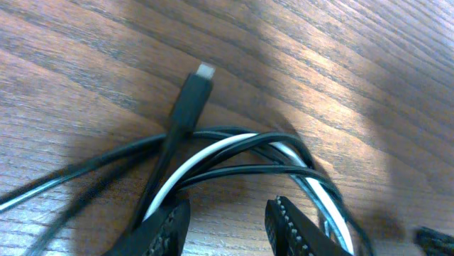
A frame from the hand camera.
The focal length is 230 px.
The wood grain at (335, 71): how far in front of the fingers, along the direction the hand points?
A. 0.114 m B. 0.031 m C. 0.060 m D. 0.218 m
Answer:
C
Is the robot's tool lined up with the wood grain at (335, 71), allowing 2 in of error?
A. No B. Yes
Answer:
A
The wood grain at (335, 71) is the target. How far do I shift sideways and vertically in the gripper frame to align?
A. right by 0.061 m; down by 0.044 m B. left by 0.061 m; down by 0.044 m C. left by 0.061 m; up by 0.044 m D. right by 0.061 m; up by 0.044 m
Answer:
D
